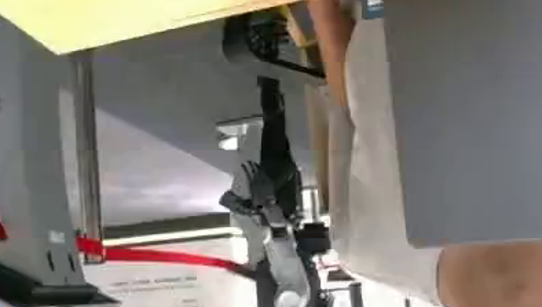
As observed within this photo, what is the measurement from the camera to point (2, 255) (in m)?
1.317

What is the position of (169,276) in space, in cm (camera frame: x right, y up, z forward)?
(-97.6, -117.9, 561.3)

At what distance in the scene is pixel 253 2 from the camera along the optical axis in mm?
592

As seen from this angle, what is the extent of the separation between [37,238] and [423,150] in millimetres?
1135

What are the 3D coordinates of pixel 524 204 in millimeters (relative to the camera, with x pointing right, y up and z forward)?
(147, -31, 386)

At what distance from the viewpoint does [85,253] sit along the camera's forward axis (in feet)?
5.857

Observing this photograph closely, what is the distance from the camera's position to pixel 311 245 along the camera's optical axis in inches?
81.71

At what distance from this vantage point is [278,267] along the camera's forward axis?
5.993 ft

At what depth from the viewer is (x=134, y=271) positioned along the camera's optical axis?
558.7 centimetres

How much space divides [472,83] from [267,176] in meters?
1.591

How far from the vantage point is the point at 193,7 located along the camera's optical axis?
0.586m

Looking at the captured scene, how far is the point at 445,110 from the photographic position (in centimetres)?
39.3

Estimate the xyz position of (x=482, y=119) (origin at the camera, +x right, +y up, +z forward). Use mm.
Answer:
(124, 20, 391)

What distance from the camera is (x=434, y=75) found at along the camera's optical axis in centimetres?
39.5

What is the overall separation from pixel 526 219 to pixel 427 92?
95 mm
